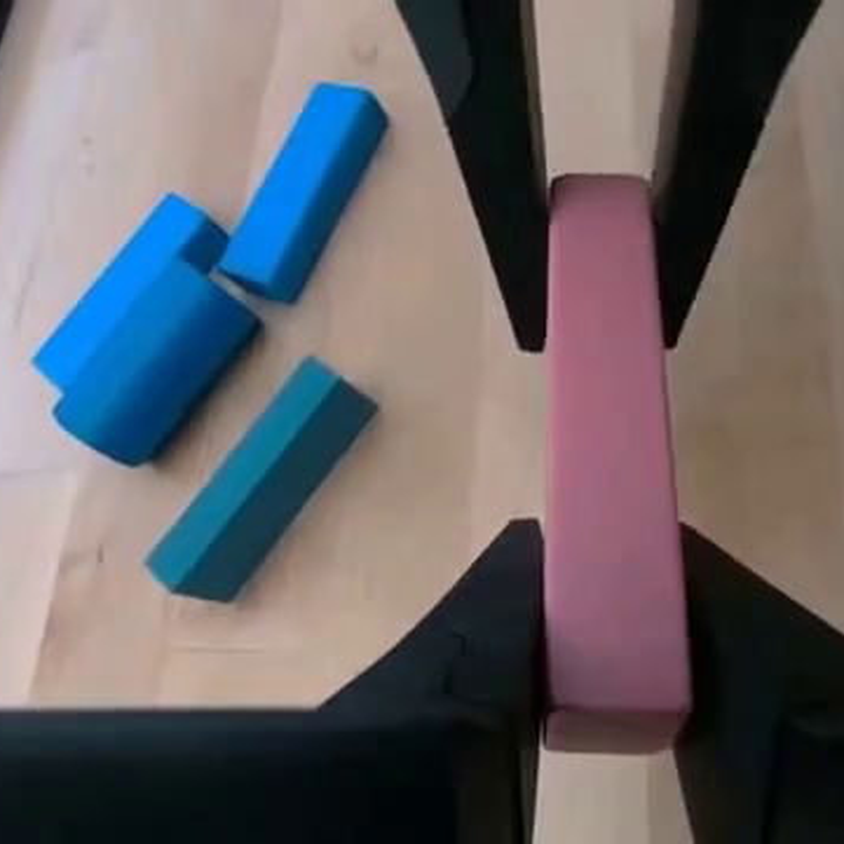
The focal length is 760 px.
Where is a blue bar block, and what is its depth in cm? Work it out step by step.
Position in the image: (280, 237)
Edge pixels: (252, 292), (358, 88)
Size in the image = sqrt((358 - 252)**2 + (292 - 88)**2) = 230 px
Real size ~ 7.8 cm
Distance = focal length * real size / size in the image = 760 * 7.8 / 230 = 25.8 cm
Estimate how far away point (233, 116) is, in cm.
28.7
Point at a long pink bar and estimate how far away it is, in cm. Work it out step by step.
Position in the image: (613, 561)
Edge pixels: (549, 464), (671, 464)
Size in the image = 671 - 549 = 122 px
Real size ~ 1.3 cm
Distance = focal length * real size / size in the image = 760 * 1.3 / 122 = 8.1 cm
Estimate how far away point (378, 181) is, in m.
0.254
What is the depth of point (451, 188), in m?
0.244
